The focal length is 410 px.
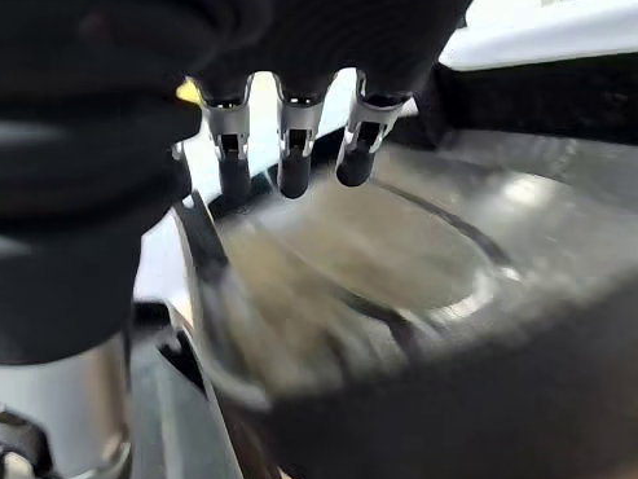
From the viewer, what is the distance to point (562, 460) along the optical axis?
0.143 m

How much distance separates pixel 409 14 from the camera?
2.95 inches

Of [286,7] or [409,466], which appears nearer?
[286,7]

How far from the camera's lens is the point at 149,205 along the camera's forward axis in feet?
0.202

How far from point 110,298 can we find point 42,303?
11mm

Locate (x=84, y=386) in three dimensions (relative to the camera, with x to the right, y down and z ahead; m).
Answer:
(-0.047, 0.030, 0.076)

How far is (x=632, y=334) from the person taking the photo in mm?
149

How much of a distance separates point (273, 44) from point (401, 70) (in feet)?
0.097

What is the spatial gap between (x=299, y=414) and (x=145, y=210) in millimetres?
117

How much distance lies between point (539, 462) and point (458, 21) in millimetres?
137

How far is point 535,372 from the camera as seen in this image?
0.483 ft

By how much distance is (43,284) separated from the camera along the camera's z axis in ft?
0.182

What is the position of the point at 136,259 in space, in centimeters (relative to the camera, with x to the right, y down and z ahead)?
(-3.1, 0.3, 6.7)

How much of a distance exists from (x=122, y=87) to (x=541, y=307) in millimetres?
149

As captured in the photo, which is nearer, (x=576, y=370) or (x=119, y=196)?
(x=119, y=196)

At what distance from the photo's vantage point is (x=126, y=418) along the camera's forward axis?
94 millimetres

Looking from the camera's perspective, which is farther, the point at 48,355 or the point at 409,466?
the point at 409,466

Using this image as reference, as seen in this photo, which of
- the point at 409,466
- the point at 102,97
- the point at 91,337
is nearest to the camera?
the point at 102,97

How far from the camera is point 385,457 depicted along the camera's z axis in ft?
0.466

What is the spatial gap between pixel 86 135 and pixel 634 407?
0.177m

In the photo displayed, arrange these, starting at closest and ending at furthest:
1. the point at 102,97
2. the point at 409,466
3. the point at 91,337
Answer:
the point at 102,97, the point at 91,337, the point at 409,466

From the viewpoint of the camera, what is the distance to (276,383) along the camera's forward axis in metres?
0.167

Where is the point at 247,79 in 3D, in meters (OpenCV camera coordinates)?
(-0.018, -0.041, 0.104)
